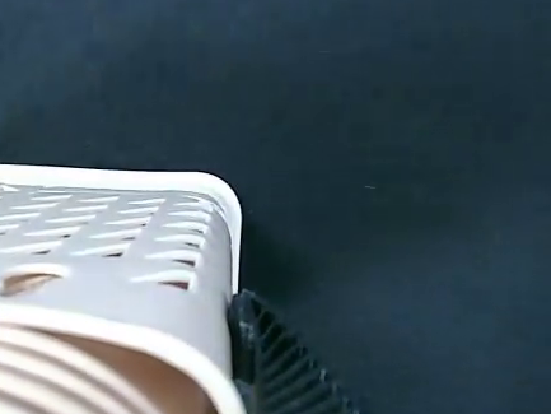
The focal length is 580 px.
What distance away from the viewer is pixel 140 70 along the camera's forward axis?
0.231 metres

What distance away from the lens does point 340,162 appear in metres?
0.241

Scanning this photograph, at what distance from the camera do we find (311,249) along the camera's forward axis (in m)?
0.248

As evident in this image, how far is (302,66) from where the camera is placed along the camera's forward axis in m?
0.233

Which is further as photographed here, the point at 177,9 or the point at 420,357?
the point at 420,357

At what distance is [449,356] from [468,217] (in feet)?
0.205

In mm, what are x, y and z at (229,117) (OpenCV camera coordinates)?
(-19, -36, 236)

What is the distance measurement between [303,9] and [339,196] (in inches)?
2.94

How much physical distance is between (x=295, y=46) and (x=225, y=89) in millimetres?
32

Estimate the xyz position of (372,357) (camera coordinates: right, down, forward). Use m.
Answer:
(0.043, 0.067, 0.259)

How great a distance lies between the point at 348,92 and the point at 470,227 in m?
0.076

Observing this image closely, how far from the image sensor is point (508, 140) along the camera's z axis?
0.792ft

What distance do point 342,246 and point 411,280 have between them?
33mm

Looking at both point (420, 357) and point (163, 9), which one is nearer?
point (163, 9)

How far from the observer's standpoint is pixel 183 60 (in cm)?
23.1

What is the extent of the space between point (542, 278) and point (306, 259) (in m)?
0.098

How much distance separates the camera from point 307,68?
9.16 inches

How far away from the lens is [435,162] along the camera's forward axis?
0.795 ft

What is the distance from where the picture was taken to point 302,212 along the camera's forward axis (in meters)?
0.245

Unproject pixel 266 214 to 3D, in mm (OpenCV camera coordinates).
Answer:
(-4, 3, 244)
